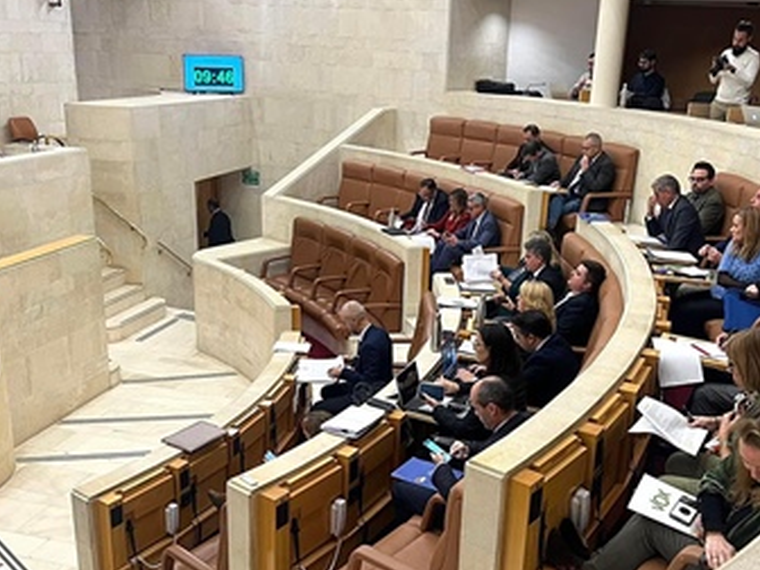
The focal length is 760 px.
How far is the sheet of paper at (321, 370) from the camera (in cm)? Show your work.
Opposite edges: (296, 366), (344, 365)
Physical size: about 31.0 cm
Size in the image = sqrt((344 - 296)^2 + (366 - 365)^2) = 48 px
Depth = focal length * physical size / size in the image = 760 * 31.0 / 48 = 490.8 cm
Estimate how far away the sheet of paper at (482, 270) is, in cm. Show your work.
Opposite edges: (461, 267), (498, 267)
Physical size: about 29.7 cm
Size in the image = 498 - 461 = 37 px
Depth = focal length * physical size / size in the image = 760 * 29.7 / 37 = 610.1 cm
